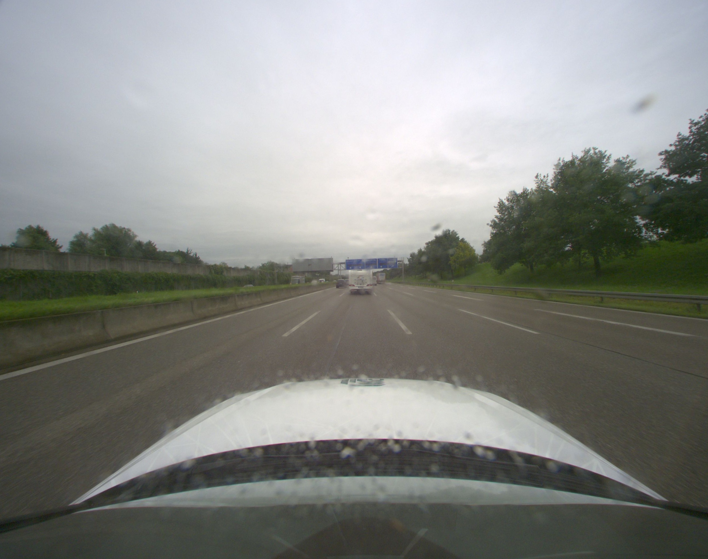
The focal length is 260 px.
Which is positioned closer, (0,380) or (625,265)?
(0,380)

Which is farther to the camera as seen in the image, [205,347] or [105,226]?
[105,226]

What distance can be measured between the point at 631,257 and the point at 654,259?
330 cm

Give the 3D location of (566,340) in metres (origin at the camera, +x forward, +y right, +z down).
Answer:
(6.48, 5.07, 1.50)

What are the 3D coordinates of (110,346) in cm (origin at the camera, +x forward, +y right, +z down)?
(626, -588, 160)

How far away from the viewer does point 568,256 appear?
26861 mm

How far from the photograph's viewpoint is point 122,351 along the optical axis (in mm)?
5771

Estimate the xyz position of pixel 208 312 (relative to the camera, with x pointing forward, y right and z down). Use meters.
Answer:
(11.19, -6.38, 1.44)

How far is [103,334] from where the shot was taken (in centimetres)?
664

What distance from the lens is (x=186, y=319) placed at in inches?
384

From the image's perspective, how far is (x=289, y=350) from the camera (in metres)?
5.77

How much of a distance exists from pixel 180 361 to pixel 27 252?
40232mm

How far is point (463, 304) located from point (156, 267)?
52.0 meters

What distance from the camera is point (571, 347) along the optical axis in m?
5.78

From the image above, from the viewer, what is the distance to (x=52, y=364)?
4.99 meters

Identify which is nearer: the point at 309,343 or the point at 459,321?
the point at 309,343

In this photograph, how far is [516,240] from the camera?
36.3m

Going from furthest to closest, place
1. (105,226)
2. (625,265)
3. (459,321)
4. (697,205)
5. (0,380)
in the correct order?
(105,226)
(625,265)
(697,205)
(459,321)
(0,380)

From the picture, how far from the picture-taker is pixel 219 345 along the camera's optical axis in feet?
20.5

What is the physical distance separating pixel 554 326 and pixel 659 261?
90.2 ft

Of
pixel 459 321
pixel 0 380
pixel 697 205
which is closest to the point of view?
pixel 0 380

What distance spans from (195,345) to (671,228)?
32255 mm

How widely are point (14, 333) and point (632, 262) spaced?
4151 cm
